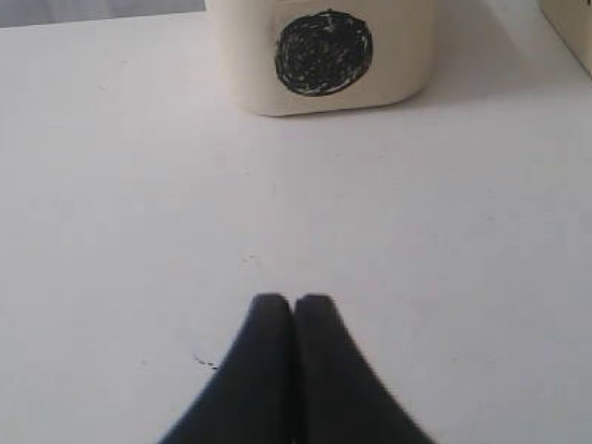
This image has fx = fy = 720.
Hey, which is nearer the camera, point <253, 340> or point <157, 121>? -> point <253, 340>
How much more distant than point <247, 380> is point <82, 258>, in centimeters? Leave out the unit. -> 32.4
Could you estimate how far point <159, 427> is from the camera, in centimeters? Leave out the unit. -> 32.0
Less than 80 cm between the lens and point <388, 81>? -> yes
Work out how far point <473, 425> is from the camera's viewpoint. (in centimeters) Leave out the unit. -> 30.9
